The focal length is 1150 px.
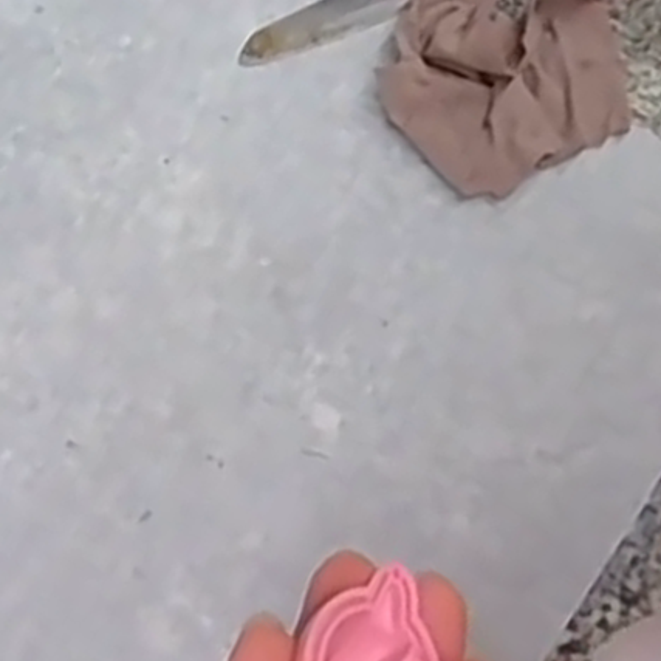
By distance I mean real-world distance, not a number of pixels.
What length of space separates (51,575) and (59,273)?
0.101m

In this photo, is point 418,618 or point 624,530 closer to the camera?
point 418,618

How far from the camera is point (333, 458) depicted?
1.314 feet

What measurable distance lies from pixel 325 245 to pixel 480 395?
7.7 cm

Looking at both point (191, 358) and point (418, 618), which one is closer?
point (418, 618)

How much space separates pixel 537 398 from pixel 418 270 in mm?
61

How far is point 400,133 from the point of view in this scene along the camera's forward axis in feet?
1.426

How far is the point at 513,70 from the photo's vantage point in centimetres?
42.1

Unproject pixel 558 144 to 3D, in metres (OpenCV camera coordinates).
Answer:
(0.084, -0.069, 0.423)

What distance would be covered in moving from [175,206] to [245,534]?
0.119 m

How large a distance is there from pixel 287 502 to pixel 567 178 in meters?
0.160

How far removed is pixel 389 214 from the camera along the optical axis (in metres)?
0.428

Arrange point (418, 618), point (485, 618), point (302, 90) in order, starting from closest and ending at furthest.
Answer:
1. point (418, 618)
2. point (485, 618)
3. point (302, 90)

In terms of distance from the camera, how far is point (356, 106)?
0.439 meters

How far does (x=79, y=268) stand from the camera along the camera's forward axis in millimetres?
411

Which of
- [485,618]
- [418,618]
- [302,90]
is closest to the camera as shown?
[418,618]

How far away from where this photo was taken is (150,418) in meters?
0.398

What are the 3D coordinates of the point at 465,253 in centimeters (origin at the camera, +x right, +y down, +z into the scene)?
(4.9, -2.9, 42.5)

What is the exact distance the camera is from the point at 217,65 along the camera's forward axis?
1.438 feet

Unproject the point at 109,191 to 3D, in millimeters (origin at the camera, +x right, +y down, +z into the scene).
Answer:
(-82, -51, 422)

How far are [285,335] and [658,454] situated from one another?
0.135m

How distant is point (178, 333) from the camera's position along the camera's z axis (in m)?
0.407
